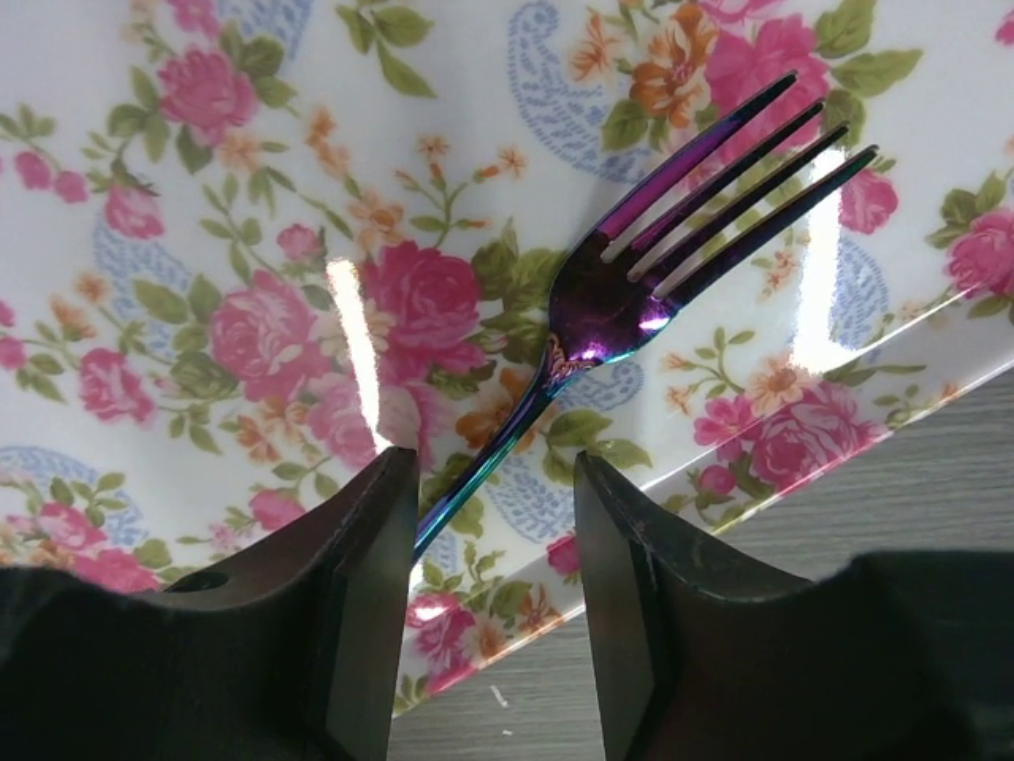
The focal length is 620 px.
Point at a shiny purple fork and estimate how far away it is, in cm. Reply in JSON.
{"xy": [610, 305], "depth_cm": 13.3}
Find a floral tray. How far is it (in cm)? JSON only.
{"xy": [290, 217], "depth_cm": 12.8}
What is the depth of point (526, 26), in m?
0.11
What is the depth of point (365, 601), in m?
0.09
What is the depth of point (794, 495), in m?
0.16
